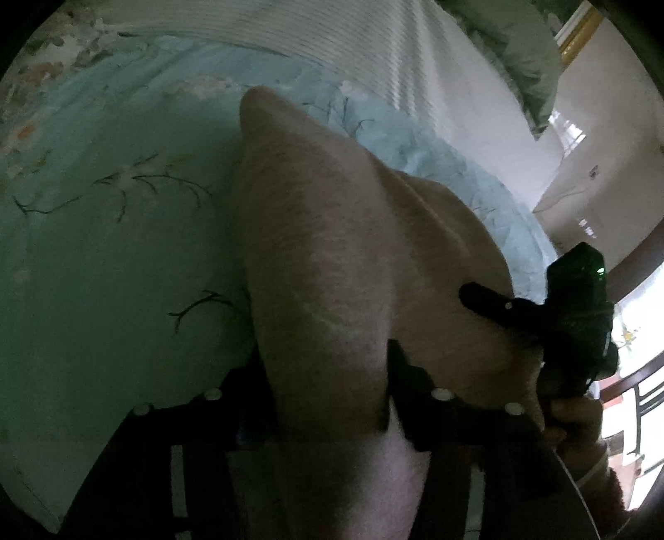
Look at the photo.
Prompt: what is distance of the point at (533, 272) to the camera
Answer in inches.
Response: 15.1 in.

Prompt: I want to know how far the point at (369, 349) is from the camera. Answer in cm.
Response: 9.6 cm.

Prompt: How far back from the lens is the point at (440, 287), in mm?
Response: 176 mm.

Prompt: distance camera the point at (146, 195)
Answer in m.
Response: 0.135 m.

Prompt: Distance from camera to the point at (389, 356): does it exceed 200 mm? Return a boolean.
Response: False

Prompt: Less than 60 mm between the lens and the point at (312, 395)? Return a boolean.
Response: False

